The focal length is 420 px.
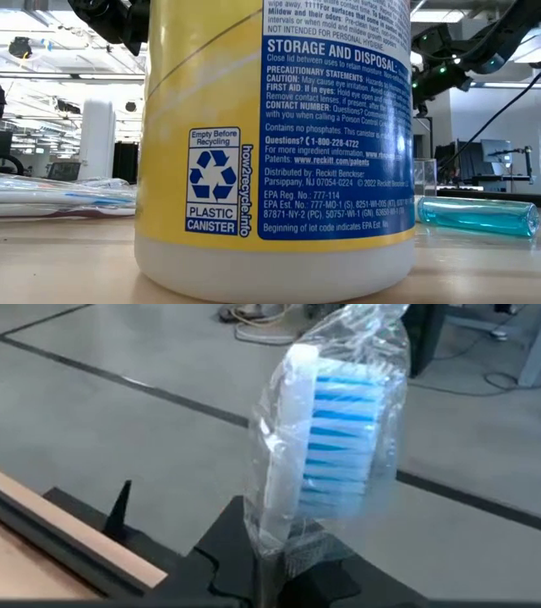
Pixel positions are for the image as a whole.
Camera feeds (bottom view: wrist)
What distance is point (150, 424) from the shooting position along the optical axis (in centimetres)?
198.8

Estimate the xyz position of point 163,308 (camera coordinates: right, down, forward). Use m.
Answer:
(-0.872, -1.197, 3.306)

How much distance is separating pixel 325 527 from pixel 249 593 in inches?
0.90

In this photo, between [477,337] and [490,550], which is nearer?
[490,550]

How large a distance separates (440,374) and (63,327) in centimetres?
255.8

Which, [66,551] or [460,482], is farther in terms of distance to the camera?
[460,482]

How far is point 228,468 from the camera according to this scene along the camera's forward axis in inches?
69.57

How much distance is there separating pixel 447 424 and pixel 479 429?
0.139 m

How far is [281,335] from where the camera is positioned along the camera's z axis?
2944 mm

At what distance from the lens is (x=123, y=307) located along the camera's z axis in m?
3.298

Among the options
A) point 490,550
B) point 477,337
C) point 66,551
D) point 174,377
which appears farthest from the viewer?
point 477,337

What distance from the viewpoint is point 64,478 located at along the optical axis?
5.355ft

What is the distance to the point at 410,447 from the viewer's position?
1.975 metres

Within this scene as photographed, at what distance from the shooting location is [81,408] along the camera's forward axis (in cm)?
205.4

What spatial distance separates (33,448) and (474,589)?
69.80 inches

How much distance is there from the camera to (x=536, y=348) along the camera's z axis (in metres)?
2.493

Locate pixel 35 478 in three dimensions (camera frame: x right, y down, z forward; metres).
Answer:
(-0.954, 0.094, 1.618)
